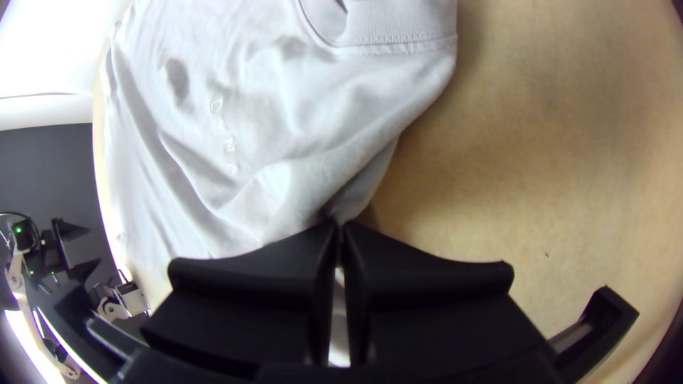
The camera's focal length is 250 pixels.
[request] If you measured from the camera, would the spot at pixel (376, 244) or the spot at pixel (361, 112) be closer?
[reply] Of the spot at pixel (361, 112) and the spot at pixel (376, 244), the one nearer the lens is the spot at pixel (376, 244).
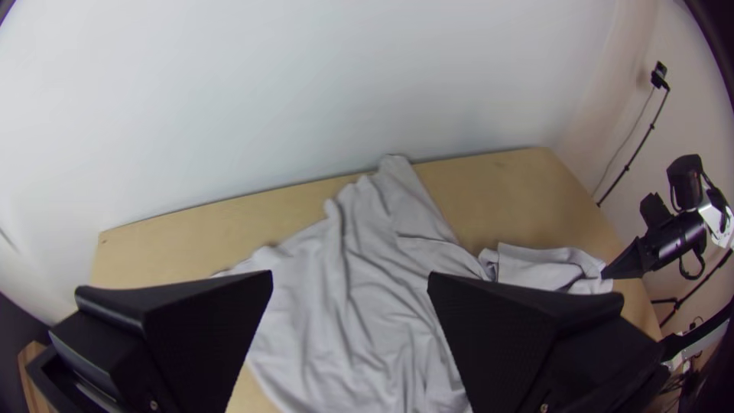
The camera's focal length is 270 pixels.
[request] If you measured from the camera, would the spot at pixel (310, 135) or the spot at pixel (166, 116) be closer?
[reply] Of the spot at pixel (166, 116) and the spot at pixel (310, 135), the one nearer the lens is the spot at pixel (166, 116).
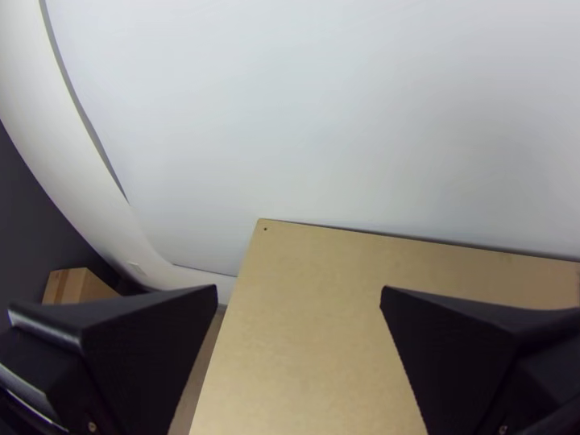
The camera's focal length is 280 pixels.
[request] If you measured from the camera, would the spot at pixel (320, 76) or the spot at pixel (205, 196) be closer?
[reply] Of the spot at pixel (205, 196) and the spot at pixel (320, 76), the one nearer the lens is the spot at pixel (320, 76).
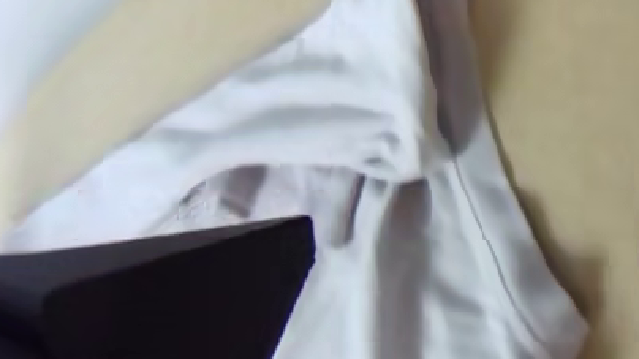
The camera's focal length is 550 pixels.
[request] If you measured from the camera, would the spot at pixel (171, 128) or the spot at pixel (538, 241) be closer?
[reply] Of the spot at pixel (538, 241) and the spot at pixel (171, 128), the one nearer the lens is the spot at pixel (538, 241).
